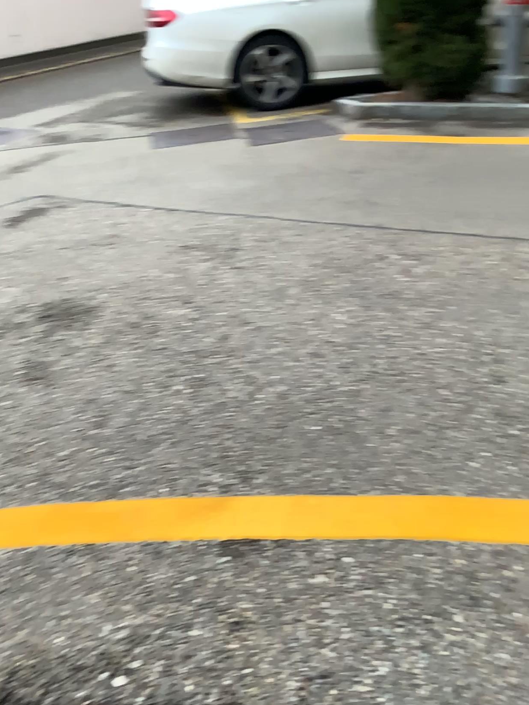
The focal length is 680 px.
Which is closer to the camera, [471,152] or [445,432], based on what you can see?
[445,432]

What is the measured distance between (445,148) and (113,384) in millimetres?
3186

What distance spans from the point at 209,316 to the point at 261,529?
4.10 ft

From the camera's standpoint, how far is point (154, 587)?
5.48ft

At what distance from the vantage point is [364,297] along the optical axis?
285cm

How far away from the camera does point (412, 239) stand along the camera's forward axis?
10.9 ft

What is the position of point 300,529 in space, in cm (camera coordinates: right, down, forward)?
(9, 46, 178)

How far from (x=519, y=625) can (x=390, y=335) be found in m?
1.28

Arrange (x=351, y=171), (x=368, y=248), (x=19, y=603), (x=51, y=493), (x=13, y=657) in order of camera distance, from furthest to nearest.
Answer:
(x=351, y=171) → (x=368, y=248) → (x=51, y=493) → (x=19, y=603) → (x=13, y=657)

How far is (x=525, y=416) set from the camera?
6.78 ft

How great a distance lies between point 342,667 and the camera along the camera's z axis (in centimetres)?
142

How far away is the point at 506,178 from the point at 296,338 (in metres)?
2.12

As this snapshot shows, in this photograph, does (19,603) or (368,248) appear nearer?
(19,603)

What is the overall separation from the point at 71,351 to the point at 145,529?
1110mm

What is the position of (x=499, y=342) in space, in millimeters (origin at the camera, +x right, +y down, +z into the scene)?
(845, -37, 2435)

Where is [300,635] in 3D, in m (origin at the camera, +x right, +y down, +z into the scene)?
(0.08, 0.63, 1.51)

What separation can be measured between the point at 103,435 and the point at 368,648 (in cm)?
113

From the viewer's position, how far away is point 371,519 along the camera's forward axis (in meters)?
1.77

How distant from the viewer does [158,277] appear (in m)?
3.27

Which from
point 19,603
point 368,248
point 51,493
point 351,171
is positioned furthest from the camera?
point 351,171

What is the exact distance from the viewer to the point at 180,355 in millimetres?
2602

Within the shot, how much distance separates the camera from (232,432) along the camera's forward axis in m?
2.16

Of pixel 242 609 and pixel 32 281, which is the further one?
pixel 32 281
